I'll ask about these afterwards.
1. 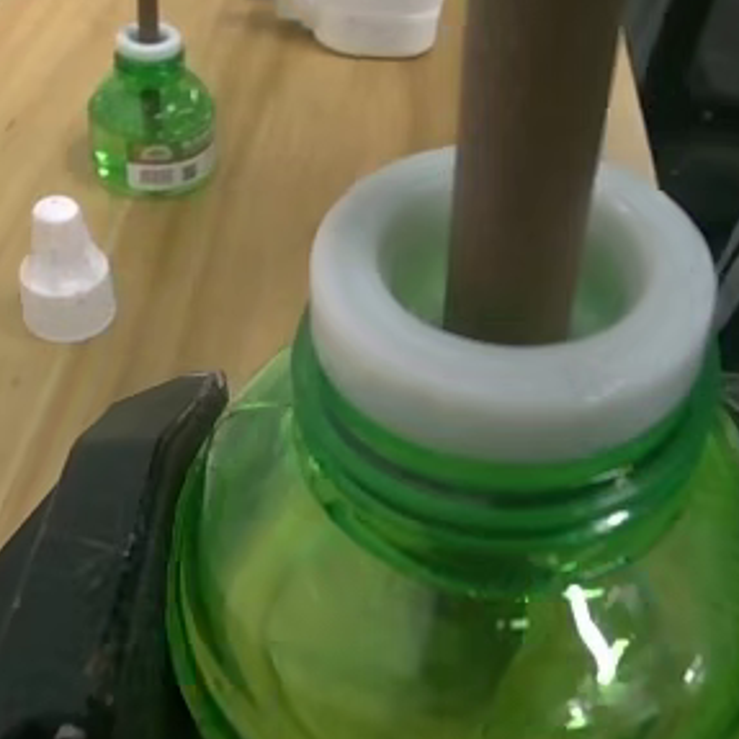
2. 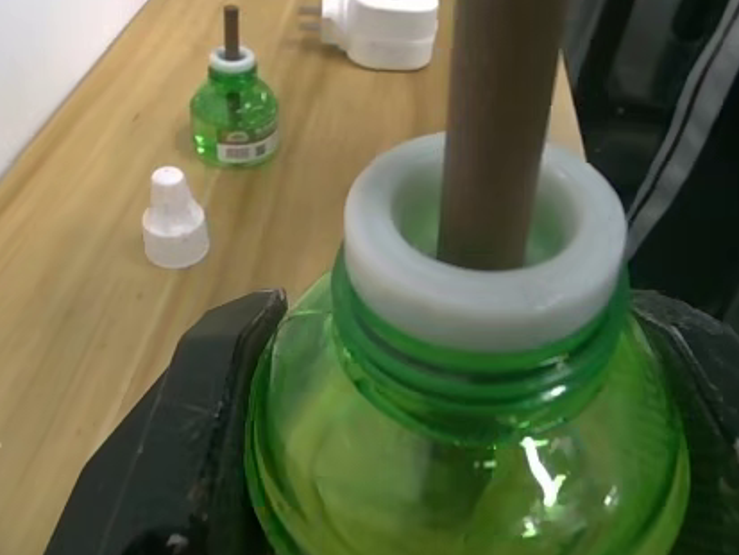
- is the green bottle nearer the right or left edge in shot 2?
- left
